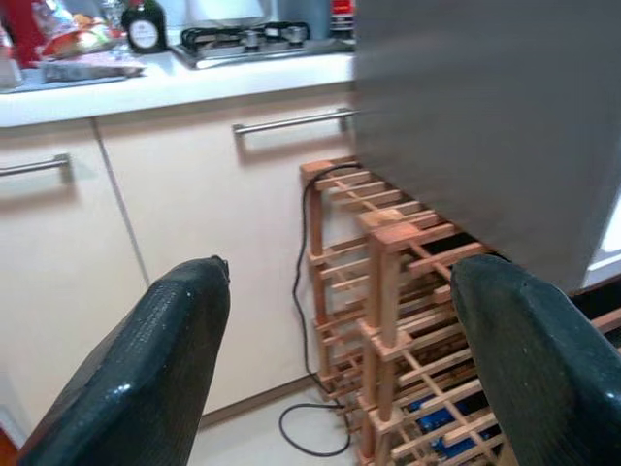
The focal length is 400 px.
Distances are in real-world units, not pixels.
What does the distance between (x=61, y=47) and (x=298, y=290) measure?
55.9cm

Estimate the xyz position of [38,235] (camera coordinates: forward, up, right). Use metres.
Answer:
(0.569, -0.002, -0.407)

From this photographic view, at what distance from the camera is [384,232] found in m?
0.46

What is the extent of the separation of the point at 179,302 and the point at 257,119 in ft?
1.89

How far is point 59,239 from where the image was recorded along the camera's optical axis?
1.913 feet

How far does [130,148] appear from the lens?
561 millimetres

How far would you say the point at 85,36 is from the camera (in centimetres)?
53.5

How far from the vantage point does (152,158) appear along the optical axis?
57.9cm

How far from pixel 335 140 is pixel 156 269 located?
1.232 feet

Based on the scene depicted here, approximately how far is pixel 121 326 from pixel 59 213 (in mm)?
607

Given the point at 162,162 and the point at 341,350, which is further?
the point at 341,350

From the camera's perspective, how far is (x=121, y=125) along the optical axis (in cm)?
54.4

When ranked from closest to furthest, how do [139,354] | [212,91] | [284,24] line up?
[139,354] → [212,91] → [284,24]

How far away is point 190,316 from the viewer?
71 mm

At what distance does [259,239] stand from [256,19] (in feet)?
1.63

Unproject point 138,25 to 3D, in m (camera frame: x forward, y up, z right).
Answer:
(0.880, 0.472, -0.403)

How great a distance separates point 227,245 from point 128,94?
28.5cm

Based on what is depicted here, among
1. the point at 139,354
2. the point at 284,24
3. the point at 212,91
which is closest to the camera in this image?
the point at 139,354

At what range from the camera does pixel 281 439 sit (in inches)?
35.44

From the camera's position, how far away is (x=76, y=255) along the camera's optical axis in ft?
1.98

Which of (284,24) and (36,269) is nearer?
(36,269)

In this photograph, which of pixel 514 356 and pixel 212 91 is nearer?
pixel 514 356

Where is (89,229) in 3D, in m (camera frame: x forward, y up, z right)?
(0.592, 0.007, -0.344)
